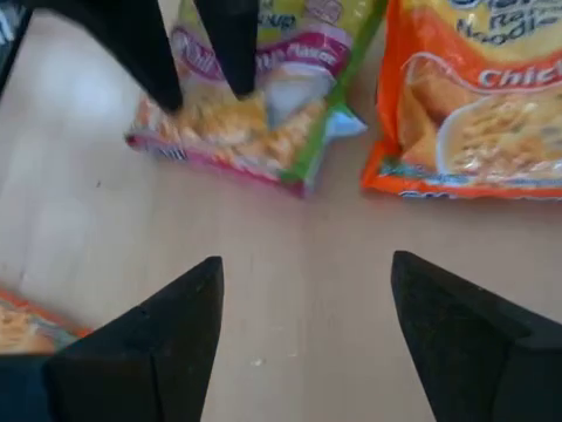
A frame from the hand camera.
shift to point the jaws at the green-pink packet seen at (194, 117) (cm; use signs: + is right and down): [-5.1, -3.1]
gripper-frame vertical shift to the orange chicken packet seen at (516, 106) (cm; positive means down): -4.3
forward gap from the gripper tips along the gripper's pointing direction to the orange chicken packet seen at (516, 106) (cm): 4.5
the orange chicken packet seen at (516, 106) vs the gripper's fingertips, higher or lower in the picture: higher
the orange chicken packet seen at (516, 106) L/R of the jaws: right
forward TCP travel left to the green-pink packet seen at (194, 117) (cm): 10.8
